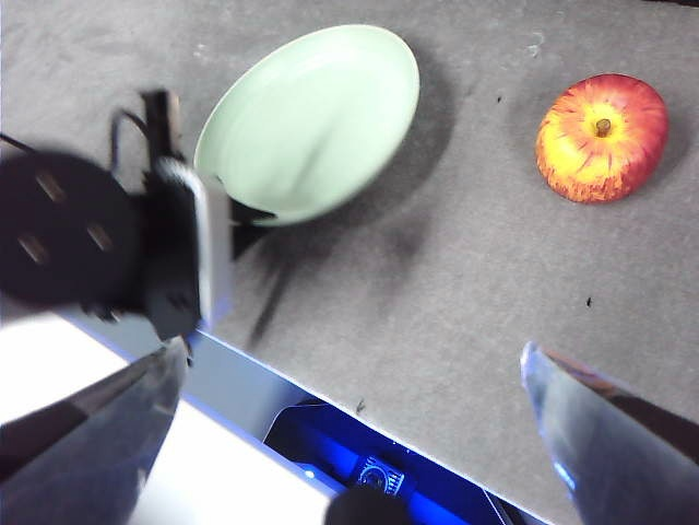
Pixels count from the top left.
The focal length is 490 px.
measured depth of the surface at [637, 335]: 29 centimeters
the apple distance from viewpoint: 28 centimeters
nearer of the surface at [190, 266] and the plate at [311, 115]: the surface at [190, 266]
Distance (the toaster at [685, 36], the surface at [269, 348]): toaster not found
